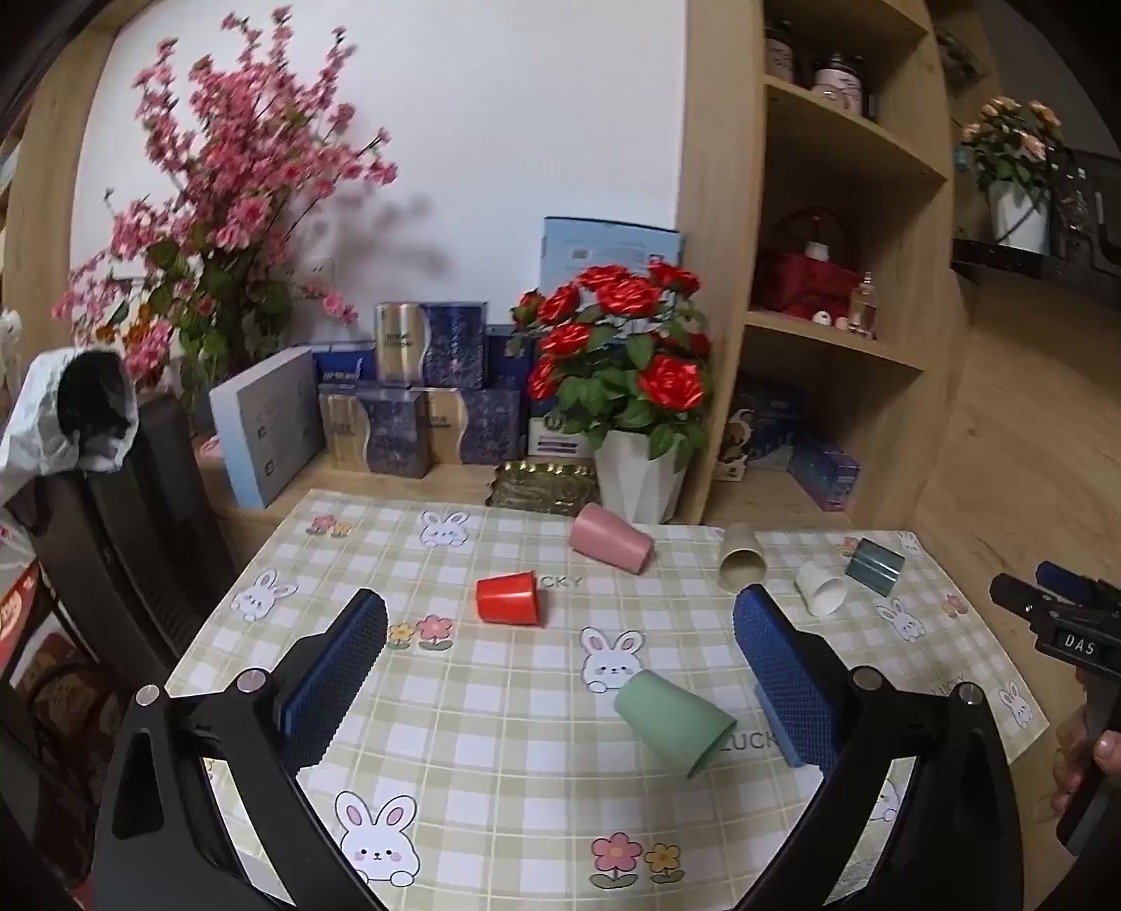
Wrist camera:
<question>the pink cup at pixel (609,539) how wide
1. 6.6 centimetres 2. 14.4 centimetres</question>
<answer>1</answer>
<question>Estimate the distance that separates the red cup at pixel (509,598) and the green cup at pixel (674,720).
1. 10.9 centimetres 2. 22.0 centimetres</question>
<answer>2</answer>
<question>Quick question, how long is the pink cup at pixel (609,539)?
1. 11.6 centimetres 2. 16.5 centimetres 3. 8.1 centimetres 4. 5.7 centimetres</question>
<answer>1</answer>
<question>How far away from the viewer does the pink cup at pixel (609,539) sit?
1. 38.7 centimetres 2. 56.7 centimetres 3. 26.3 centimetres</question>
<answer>2</answer>
